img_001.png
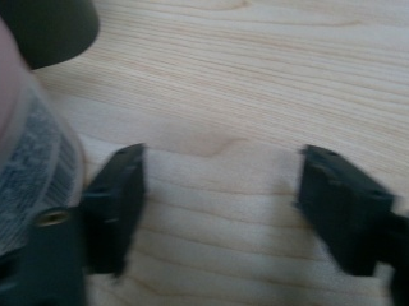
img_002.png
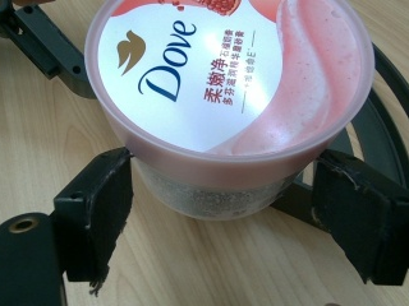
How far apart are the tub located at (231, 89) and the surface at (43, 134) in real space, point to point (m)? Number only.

0.202

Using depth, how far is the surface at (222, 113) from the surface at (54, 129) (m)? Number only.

0.201

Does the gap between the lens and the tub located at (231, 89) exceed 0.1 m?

no

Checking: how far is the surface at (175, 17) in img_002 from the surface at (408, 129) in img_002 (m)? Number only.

0.240

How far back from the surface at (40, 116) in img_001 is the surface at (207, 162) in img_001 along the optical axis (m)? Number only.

0.038

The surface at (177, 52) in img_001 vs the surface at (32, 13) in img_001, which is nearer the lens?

surface at (32, 13) in img_001

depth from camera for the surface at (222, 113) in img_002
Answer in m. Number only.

0.071

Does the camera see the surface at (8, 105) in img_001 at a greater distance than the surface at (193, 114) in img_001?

no

